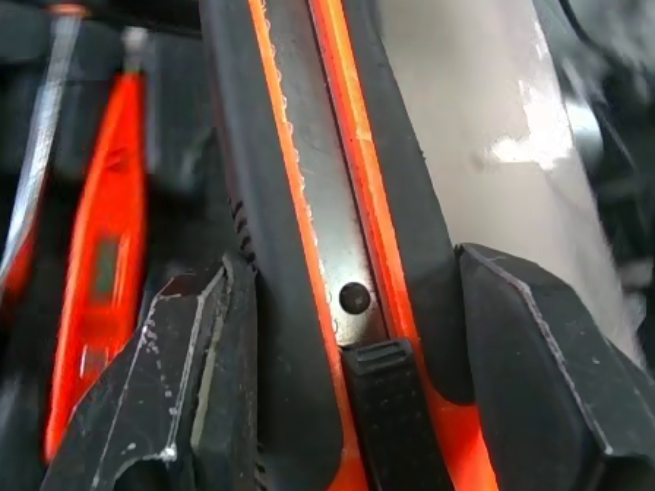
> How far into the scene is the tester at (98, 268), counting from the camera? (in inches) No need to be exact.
About 6 inches from the camera.
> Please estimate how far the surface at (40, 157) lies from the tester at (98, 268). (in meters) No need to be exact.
They're about 0.03 meters apart.
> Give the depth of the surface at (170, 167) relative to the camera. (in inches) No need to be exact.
Its depth is about 6 inches.
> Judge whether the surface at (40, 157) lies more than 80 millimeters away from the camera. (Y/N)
Y.
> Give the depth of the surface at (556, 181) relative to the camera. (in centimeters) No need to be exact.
Looks like 23 centimeters.
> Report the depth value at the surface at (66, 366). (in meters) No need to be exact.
I'd estimate 0.13 meters.
